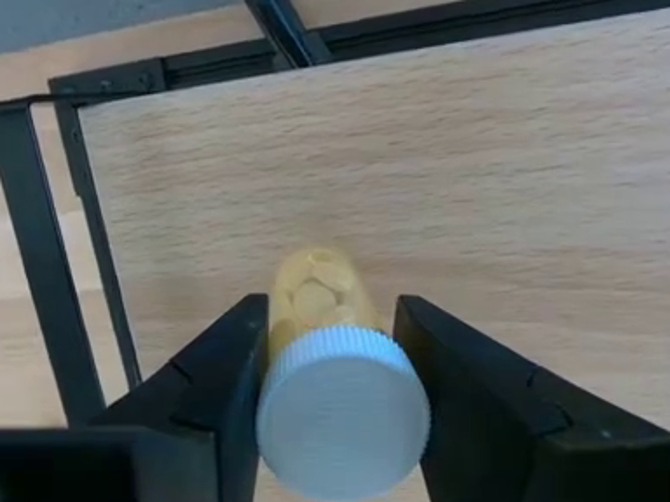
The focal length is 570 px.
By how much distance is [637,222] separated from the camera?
126mm

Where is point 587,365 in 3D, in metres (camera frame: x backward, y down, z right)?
(-0.136, 0.026, 0.057)

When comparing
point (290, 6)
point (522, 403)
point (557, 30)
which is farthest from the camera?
point (290, 6)

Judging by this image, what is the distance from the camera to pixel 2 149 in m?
0.109

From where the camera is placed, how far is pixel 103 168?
0.137 meters

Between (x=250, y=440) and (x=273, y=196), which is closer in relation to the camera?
(x=250, y=440)

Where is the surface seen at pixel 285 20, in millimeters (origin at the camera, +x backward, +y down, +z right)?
(-229, -95, -21)

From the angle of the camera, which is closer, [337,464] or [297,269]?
[337,464]

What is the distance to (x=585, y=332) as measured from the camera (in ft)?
0.439

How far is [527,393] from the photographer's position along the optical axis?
72 mm

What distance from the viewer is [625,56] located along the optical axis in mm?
118

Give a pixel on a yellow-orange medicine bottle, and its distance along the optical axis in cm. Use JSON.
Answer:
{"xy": [328, 370], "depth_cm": 7.8}

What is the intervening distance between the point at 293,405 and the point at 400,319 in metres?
0.033

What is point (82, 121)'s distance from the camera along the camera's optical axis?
0.134 m

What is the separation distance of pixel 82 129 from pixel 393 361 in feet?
0.330

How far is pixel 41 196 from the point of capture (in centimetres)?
11.2

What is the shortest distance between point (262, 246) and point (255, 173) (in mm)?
18
